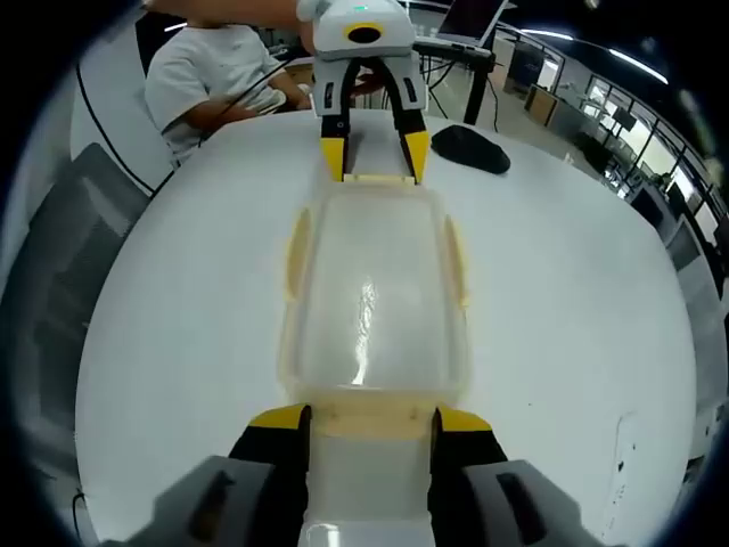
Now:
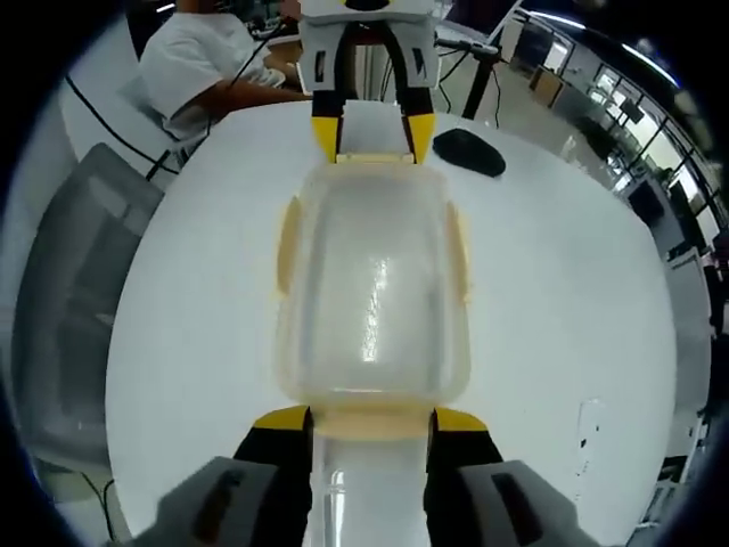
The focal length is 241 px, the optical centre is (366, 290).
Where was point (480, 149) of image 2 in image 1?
[481, 146]
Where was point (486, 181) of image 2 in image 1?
[490, 179]
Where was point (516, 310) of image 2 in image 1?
[538, 317]
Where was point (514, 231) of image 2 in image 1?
[526, 230]
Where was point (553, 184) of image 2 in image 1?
[560, 184]
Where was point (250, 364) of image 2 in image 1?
[209, 382]
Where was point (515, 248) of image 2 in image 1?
[530, 248]
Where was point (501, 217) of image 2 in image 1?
[511, 214]
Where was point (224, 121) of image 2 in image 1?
[218, 131]
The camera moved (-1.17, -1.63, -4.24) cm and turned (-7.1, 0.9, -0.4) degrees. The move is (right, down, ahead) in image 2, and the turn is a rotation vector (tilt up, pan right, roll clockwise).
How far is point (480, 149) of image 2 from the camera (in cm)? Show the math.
In image 1: (481, 146)
Lens distortion: too large to triangulate
Depth by eye ~ 24.7 cm
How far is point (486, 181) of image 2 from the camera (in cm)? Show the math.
In image 1: (490, 179)
Lens distortion: too large to triangulate
Depth by eye ~ 25.9 cm
